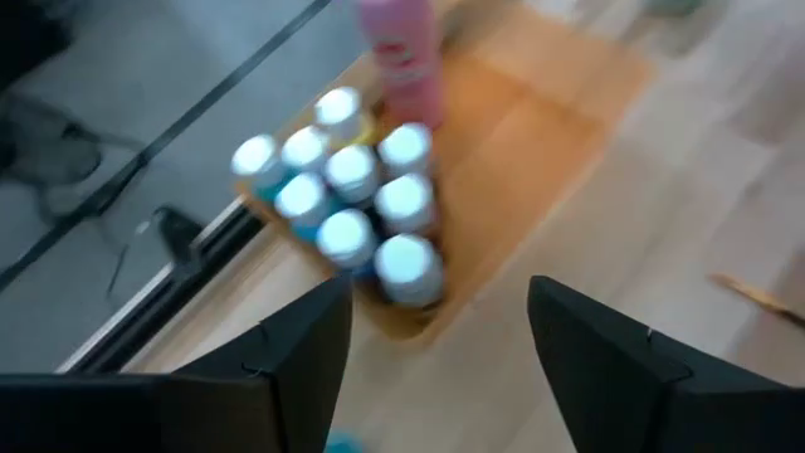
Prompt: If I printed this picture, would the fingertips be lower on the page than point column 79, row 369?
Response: no

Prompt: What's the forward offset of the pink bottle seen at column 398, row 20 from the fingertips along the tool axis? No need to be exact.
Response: 0.19 m

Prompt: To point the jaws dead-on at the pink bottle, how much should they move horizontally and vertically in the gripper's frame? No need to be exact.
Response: 0.02 m left, then 0.09 m up

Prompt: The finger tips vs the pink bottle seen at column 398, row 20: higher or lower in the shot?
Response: lower

